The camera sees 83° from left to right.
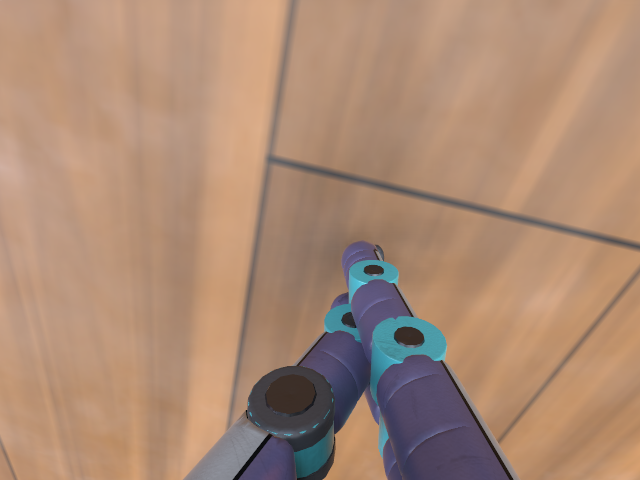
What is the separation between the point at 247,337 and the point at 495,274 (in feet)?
0.355

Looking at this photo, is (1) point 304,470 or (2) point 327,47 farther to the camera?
(2) point 327,47

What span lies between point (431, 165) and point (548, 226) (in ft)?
0.158

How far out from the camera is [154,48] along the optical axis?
10.8 centimetres

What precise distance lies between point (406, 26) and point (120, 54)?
3.35 inches

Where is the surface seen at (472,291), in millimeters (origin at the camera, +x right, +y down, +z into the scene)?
(60, 20, 143)

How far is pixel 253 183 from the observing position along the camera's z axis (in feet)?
0.417

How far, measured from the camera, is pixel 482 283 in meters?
0.140

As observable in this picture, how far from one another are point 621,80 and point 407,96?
0.196 feet

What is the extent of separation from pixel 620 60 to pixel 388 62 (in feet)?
0.209

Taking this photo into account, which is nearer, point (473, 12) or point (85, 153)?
point (473, 12)

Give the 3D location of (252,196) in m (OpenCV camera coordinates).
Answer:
(-0.024, -0.016, 0.130)

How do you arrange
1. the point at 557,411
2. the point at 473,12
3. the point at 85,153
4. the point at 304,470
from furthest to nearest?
the point at 557,411
the point at 85,153
the point at 473,12
the point at 304,470

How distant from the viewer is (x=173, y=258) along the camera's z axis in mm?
146

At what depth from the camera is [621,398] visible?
0.166 meters

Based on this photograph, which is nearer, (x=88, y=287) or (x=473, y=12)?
(x=473, y=12)

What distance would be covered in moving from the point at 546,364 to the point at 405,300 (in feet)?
0.373

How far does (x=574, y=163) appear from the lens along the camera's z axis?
4.53 inches

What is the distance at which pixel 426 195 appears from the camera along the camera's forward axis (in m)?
0.124

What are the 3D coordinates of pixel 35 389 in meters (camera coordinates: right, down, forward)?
(-0.155, 0.082, 0.197)

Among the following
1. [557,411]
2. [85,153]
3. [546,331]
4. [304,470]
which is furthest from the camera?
[557,411]

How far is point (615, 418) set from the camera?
173 mm

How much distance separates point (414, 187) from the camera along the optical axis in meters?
0.123
